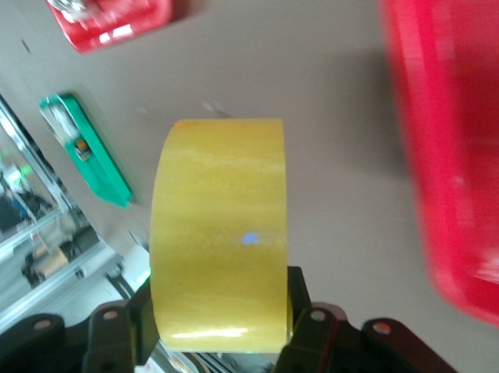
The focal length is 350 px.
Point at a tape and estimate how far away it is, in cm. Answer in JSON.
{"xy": [219, 207], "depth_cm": 12.5}
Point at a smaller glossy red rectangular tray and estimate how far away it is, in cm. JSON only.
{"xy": [134, 3], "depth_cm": 44.2}
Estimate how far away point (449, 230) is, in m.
0.292
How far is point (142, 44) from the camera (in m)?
0.493
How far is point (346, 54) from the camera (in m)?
0.291
